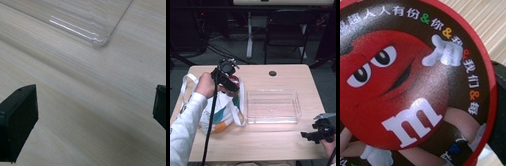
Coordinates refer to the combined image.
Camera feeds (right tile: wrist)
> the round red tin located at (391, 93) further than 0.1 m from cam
nope
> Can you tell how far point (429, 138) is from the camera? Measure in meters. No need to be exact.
0.07 m
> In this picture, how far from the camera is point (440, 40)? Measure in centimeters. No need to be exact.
7 cm
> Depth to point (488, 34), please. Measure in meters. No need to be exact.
0.33 m
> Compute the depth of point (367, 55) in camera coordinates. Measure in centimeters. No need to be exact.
7 cm
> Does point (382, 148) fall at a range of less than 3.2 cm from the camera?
nope
